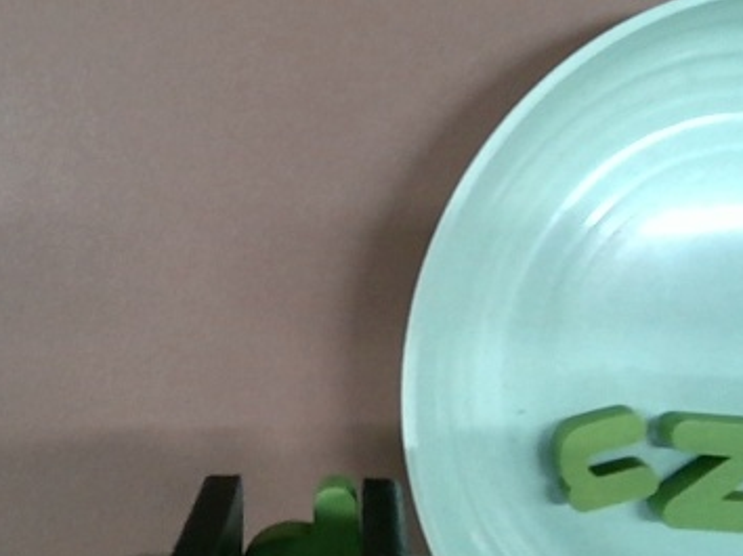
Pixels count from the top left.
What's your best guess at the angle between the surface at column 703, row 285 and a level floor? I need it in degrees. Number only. 1
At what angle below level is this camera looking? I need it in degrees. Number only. 83
